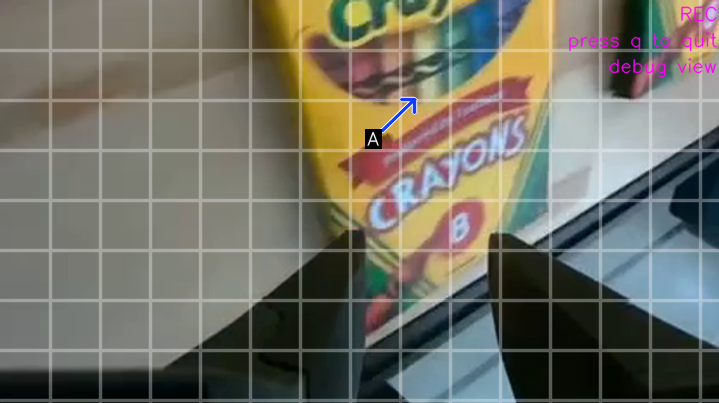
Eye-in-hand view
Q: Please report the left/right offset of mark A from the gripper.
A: Left 0.2 centimetres.
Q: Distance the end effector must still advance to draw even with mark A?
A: About 2.2 centimetres.
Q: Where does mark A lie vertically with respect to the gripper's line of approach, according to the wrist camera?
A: Up 2.5 centimetres.
